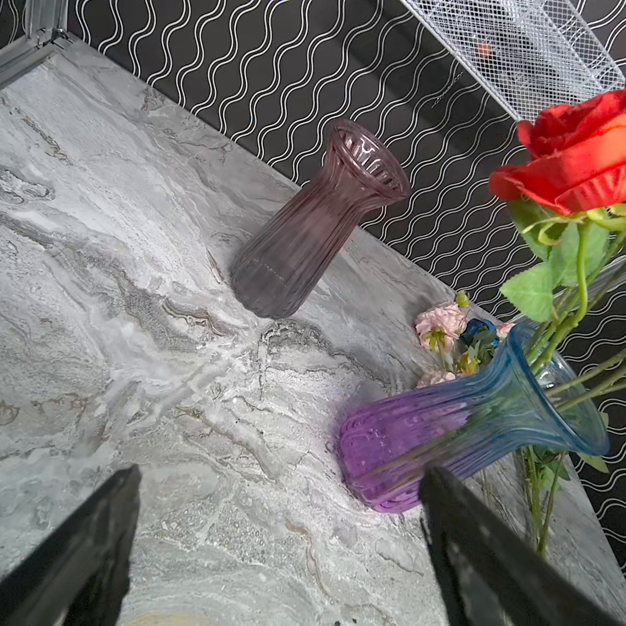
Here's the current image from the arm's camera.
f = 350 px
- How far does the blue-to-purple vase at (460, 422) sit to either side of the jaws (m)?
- right 0.149 metres
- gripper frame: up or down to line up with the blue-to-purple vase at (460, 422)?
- down
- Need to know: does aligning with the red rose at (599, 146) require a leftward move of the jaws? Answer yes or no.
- no
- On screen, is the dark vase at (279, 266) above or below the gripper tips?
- above
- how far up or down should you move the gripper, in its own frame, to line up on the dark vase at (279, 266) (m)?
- down 0.060 metres
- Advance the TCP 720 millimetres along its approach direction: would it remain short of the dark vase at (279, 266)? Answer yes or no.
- no
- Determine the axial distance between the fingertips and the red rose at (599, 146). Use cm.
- 12.2 centimetres
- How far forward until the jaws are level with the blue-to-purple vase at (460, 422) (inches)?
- 6.2 inches
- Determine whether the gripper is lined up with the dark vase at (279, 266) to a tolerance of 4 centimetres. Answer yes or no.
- no
